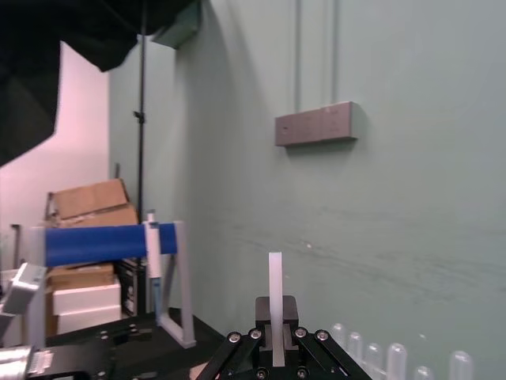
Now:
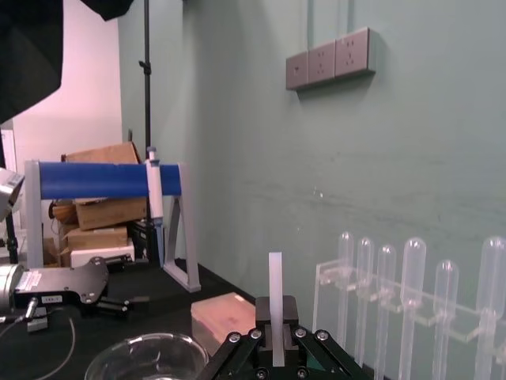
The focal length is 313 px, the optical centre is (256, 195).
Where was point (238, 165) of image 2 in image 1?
[228, 210]
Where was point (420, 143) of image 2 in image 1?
[399, 207]
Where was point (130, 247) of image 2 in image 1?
[117, 285]
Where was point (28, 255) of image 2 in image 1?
[30, 324]
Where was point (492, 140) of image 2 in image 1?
[461, 210]
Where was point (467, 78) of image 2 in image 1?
[437, 154]
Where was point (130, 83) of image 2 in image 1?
[118, 119]
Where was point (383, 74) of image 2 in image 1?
[365, 142]
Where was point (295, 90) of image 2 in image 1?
[284, 146]
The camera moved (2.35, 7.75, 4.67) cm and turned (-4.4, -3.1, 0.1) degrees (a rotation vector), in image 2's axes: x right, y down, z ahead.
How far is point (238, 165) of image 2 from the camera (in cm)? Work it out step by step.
Match in image 1: (228, 210)
Lens distortion: small
With the camera's turn undone = (228, 210) rotated by (4.4, 3.1, -0.1) degrees = (245, 186)
Parallax in y = 186 - 165 = 21 px
Pixels from centre = 186 - 195 = -9 px
Depth = (focal length * move down - pixels from centre * move ahead) / parallax = (313 * 7.75 - (-9) * 4.67) / 21 = (2425.75 - (-42.03)) / 21 = 2467.78 / 21 = 117.5 cm
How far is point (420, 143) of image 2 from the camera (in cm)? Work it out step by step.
Match in image 1: (399, 207)
Lens distortion: small
With the camera's turn undone = (399, 207) rotated by (4.4, 3.1, -0.1) degrees = (420, 183)
Parallax in y = 183 - 143 = 40 px
Pixels from centre = 183 - 195 = -12 px
Depth = (focal length * move down - pixels from centre * move ahead) / parallax = (313 * 7.75 - (-12) * 4.67) / 40 = (2425.75 - (-56.04)) / 40 = 2481.79 / 40 = 62.0 cm
